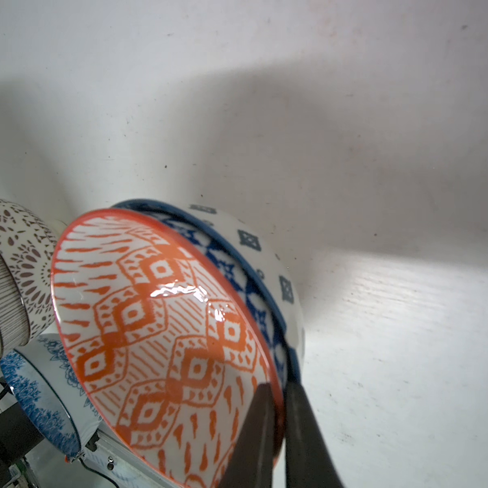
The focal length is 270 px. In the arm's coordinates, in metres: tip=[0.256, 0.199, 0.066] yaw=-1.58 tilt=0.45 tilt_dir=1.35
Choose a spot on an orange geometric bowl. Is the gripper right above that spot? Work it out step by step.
Orange geometric bowl: pixel (167, 353)
Going straight down, the gripper lands at: (323, 305)
Offset right in the picture ~ -0.075 m
Offset up in the picture ~ -0.027 m
Picture right, in the arm's axes = (cos(yaw), sin(yaw)) = (cos(-1.58), sin(-1.58)) = (-0.009, -1.000)
Picture up, in the arm's axes = (-sin(yaw), cos(yaw)) = (1.000, -0.009)
Move = offset right * picture right + offset up * picture up = -0.075 * (-0.009, -1.000) + (-0.027) * (1.000, -0.009) = (-0.026, 0.075) m
New position = tip + move = (0.256, 0.199) + (-0.026, 0.075) = (0.230, 0.274) m
Length of the move = sqrt((-0.026)**2 + 0.075**2) = 0.079 m
Lined up (within 0.02 m)? 0.079 >= 0.02, so no
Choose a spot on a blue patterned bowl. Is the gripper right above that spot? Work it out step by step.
Blue patterned bowl: pixel (75, 422)
Going straight down, the gripper lands at: (323, 305)
Offset right in the picture ~ -0.190 m
Offset up in the picture ~ -0.134 m
Picture right, in the arm's axes = (cos(yaw), sin(yaw)) = (cos(-1.58), sin(-1.58)) = (-0.009, -1.000)
Picture up, in the arm's axes = (-sin(yaw), cos(yaw)) = (1.000, -0.009)
Move = offset right * picture right + offset up * picture up = -0.190 * (-0.009, -1.000) + (-0.134) * (1.000, -0.009) = (-0.132, 0.191) m
New position = tip + move = (0.256, 0.199) + (-0.132, 0.191) = (0.124, 0.390) m
Length of the move = sqrt((-0.132)**2 + 0.191**2) = 0.232 m
Lined up (within 0.02 m)? 0.232 >= 0.02, so no
